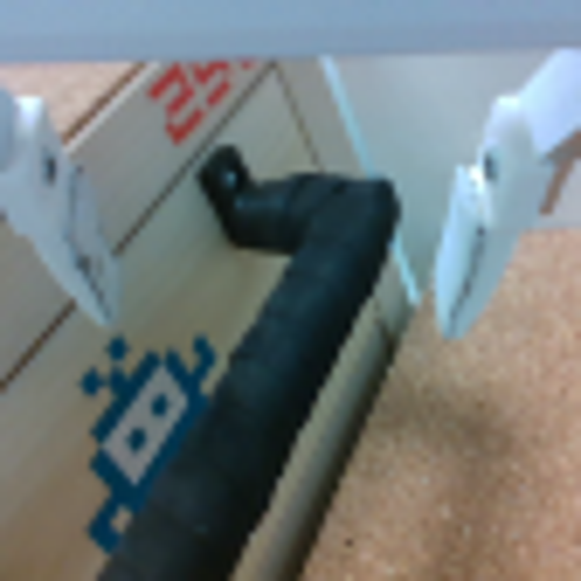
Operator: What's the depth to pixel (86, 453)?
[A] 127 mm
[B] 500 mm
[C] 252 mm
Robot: C
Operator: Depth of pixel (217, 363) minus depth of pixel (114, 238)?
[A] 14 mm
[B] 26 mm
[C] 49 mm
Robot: C
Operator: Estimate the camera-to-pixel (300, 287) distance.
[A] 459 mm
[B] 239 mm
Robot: B
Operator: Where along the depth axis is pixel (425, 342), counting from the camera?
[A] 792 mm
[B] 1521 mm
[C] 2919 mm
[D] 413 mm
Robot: D
